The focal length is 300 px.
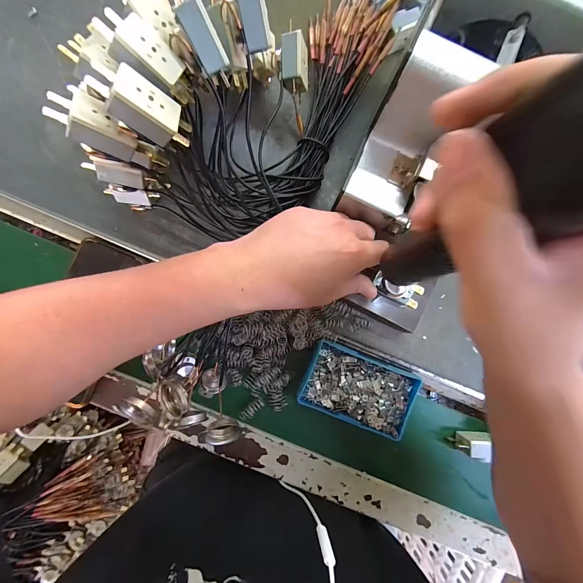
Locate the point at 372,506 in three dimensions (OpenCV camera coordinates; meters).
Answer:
(0.087, 0.232, 0.322)

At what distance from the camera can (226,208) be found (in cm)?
27.9

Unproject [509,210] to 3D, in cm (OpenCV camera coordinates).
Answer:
(6.7, -2.5, 9.2)

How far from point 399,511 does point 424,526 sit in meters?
0.031

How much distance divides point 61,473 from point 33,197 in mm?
453

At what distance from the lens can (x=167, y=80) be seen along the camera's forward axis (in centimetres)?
19.6

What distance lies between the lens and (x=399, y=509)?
1.063 ft

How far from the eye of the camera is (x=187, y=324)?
199 millimetres

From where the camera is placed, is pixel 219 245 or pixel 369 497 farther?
pixel 369 497

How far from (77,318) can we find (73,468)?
500mm

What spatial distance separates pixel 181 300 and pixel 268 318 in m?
0.117

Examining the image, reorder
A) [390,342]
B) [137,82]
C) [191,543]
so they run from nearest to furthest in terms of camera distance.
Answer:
[137,82]
[191,543]
[390,342]

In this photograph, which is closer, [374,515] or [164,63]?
[164,63]

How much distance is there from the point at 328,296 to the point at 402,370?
0.459 feet

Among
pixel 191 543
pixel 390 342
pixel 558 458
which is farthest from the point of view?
pixel 390 342

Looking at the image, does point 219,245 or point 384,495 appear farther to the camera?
point 384,495

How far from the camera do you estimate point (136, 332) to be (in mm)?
188

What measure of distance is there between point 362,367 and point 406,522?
0.173 m

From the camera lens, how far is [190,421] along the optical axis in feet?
0.745

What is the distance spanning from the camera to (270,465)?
32.1 centimetres

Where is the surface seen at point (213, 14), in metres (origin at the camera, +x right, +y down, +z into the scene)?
(-0.055, -0.193, 0.208)

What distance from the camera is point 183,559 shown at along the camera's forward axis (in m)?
0.222

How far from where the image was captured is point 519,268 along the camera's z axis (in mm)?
99
